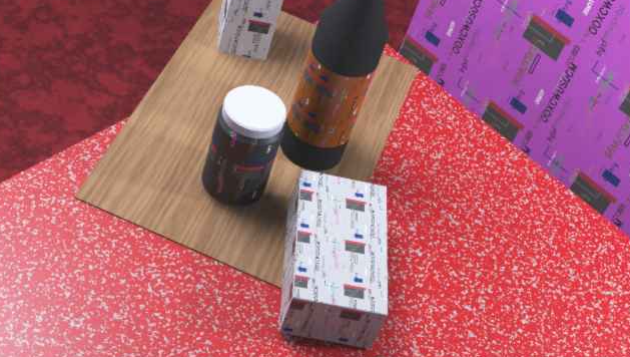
Question: What is the true 3D distance from the bottle at 341,64 to point 218,160? Tell me briefly.
Answer: Roughly 0.16 meters.

Question: Does the jar at 243,145 sit beyond the 3 meters mark from the camera? (yes/no)
Answer: no

Question: What's the depth of the bottle at 341,64 in this frame? Tell me briefly.
Answer: Depth: 1.22 meters.

Question: Need depth of point 326,161 from the camera. Tell me briefly.
Answer: Roughly 1.33 meters from the viewpoint.

Question: How much distance separates the camera from point 218,160? Tell me briefly.
Answer: 1.22 meters, roughly.

Question: What's the z-distance of point 49,123 from the camera? Tell me briefly.
Answer: Estimated at 2.50 meters.

Question: Say the depth of point 313,275. Tell me briefly.
Answer: The camera is 1.15 meters from point 313,275.

Question: What's the camera depth reading for point 284,15? Tell me briefly.
Answer: Point 284,15 sits about 1.51 meters away.

